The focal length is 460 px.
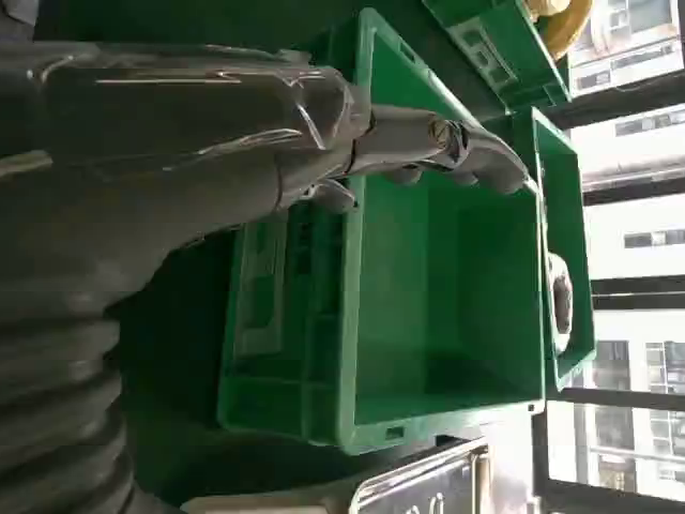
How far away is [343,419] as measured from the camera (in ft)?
0.822

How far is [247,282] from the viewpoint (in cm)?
33.4

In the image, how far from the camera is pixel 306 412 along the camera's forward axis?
0.264 metres

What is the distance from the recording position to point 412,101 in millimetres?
392

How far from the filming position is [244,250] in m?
0.338

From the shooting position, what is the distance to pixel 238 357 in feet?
1.049
